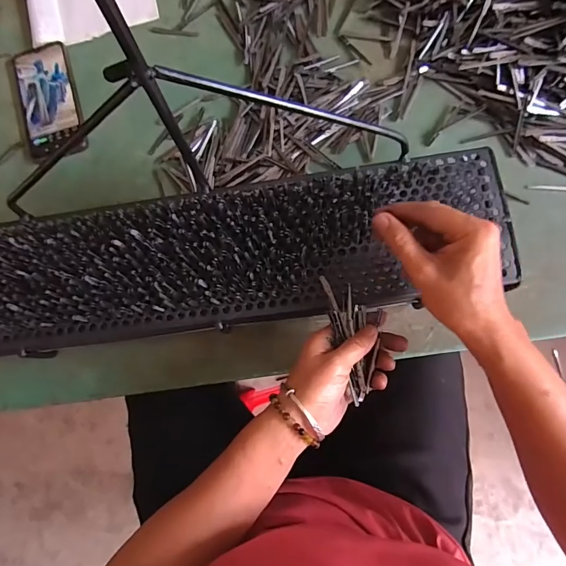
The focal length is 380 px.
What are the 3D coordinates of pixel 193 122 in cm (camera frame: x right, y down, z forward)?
(-11.7, -20.5, 50.6)

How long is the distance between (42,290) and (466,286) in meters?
0.388

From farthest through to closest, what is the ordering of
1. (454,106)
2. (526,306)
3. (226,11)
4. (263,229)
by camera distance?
(226,11), (454,106), (526,306), (263,229)

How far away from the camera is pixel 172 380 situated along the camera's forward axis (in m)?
0.440

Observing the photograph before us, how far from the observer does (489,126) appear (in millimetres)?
478

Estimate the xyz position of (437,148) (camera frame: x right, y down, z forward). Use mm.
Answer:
(185, -160, 477)

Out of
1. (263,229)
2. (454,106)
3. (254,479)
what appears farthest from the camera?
(454,106)

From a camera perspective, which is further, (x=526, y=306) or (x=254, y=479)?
(x=526, y=306)

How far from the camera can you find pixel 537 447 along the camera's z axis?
0.292m

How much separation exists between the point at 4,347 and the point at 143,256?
0.592 feet

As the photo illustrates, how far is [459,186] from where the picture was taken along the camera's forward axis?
39.8 centimetres

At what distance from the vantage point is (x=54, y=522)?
1002 mm

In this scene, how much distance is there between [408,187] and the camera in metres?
0.403

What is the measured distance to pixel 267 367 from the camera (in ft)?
1.459

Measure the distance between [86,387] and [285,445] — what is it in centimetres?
27.3

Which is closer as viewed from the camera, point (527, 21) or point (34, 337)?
point (34, 337)

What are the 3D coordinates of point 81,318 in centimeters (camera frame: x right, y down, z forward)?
(-20.6, 3.7, 38.4)

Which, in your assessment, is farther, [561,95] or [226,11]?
[226,11]

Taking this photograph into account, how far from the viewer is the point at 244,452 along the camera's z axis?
0.990ft

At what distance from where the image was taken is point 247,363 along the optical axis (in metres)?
0.443

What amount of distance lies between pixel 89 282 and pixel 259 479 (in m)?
0.252

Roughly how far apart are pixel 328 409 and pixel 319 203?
196 mm

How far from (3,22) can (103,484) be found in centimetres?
103.5
